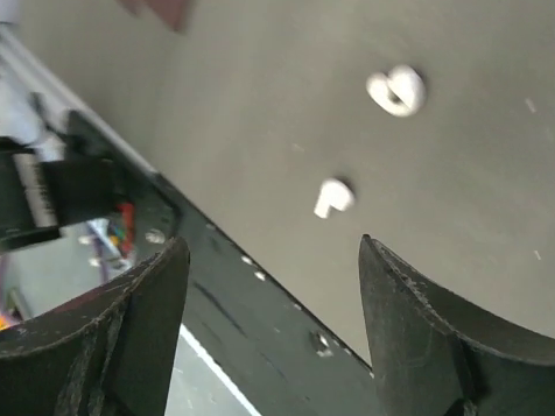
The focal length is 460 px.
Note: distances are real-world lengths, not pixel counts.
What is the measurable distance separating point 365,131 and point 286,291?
14.0 cm

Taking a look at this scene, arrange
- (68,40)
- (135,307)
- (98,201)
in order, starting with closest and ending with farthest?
1. (135,307)
2. (98,201)
3. (68,40)

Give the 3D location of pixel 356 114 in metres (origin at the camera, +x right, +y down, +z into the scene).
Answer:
(0.047, -0.056, 0.271)

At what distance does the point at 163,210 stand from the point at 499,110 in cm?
28.8

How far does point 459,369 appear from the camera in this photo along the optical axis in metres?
0.068

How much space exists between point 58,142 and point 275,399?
36.2cm

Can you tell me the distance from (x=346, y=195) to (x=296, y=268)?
77 millimetres

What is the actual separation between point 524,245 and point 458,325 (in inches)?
6.77

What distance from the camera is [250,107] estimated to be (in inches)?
12.83

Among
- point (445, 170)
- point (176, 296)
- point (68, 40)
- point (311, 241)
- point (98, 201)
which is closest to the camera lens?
point (176, 296)

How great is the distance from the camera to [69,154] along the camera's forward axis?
49.6 centimetres

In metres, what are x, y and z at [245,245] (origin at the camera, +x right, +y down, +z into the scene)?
(-0.025, 0.029, 0.363)

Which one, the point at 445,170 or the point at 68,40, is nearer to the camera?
the point at 445,170

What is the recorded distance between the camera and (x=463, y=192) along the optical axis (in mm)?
240

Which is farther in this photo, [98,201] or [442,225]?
[98,201]

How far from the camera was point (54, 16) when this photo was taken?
1.572 feet

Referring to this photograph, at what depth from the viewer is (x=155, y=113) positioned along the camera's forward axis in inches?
15.76

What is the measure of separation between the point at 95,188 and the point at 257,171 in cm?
16.8

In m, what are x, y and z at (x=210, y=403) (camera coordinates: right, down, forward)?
(-0.063, 0.184, 0.439)

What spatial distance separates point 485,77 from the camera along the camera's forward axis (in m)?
0.219

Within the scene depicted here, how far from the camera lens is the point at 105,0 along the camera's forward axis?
411mm

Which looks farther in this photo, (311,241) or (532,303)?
(311,241)

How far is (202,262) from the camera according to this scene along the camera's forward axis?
399 millimetres
